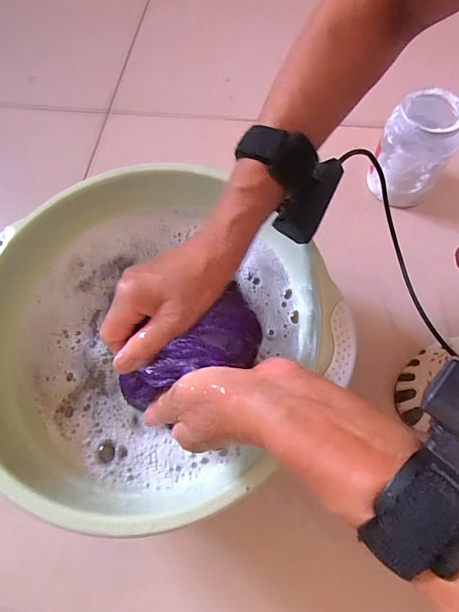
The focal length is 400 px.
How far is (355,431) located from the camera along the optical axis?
20.2 cm

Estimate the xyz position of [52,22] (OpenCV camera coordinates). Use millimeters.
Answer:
(-455, -728, 981)

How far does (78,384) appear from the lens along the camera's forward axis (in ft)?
1.25

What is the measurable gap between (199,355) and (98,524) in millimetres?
131

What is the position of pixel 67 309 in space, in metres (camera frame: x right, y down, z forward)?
(-0.158, 0.002, 0.397)

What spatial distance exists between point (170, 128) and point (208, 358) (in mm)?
472

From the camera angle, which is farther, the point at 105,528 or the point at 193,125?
the point at 193,125

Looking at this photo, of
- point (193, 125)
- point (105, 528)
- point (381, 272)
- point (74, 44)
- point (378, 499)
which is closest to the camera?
point (378, 499)

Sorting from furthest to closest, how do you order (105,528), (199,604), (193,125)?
(193,125)
(199,604)
(105,528)

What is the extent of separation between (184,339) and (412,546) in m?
0.17

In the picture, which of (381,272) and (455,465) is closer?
(455,465)

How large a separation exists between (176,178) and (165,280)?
169 mm

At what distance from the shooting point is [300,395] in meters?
0.22

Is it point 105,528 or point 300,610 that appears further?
point 300,610

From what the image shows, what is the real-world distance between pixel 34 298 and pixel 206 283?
21.6 cm

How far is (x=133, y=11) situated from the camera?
98.5 cm

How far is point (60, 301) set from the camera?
399 millimetres

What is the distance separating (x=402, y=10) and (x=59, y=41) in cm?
110.6

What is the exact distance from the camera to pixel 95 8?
3.123ft

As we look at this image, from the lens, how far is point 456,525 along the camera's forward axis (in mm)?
160

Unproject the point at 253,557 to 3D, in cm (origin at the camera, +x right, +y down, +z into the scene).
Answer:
(2.3, 23.3, 39.1)

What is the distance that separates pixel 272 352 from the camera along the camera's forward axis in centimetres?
37.3

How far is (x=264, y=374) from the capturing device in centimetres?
23.5
